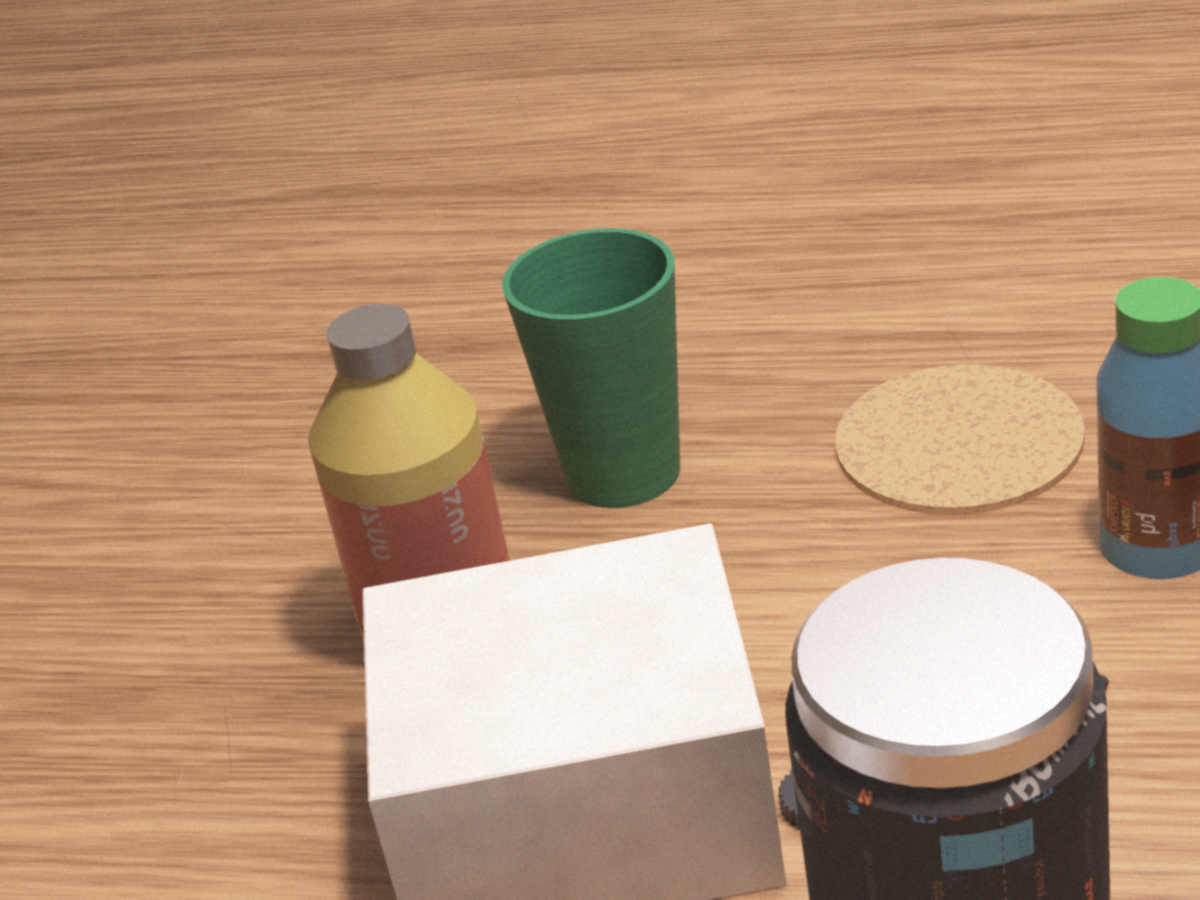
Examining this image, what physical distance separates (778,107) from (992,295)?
9.26 inches

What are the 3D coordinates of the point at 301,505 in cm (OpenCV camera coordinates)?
(-12.9, 2.4, 92.1)

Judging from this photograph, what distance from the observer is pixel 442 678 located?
2.300 feet

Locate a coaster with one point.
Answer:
(960, 439)

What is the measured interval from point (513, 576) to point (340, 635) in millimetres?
130

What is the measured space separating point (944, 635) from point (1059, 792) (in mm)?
52

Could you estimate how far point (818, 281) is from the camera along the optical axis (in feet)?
3.309

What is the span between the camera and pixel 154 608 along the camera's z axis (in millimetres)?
876

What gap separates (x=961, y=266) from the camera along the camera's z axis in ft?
3.282

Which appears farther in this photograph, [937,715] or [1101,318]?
[1101,318]

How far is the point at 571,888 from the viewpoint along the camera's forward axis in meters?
0.690

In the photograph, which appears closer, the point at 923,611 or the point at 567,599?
the point at 923,611

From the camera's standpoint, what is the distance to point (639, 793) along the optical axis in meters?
0.670

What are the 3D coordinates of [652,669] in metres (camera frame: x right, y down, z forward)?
(0.017, 0.071, 0.689)

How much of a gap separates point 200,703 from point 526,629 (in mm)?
172

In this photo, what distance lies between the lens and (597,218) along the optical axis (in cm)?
109.1

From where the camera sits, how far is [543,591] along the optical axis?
28.76 inches
